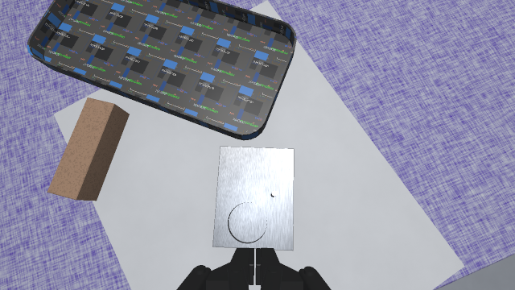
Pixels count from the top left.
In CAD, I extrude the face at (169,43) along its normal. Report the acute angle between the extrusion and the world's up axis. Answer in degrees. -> 0
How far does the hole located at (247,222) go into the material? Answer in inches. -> 0.4
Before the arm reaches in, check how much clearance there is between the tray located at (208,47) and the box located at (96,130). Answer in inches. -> 0.8
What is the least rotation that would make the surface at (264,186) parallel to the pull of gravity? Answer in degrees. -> 90
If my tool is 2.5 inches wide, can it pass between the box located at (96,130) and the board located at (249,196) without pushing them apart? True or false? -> True
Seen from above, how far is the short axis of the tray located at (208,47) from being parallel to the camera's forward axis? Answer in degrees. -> 21
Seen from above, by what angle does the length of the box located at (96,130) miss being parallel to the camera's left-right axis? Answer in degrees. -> 76
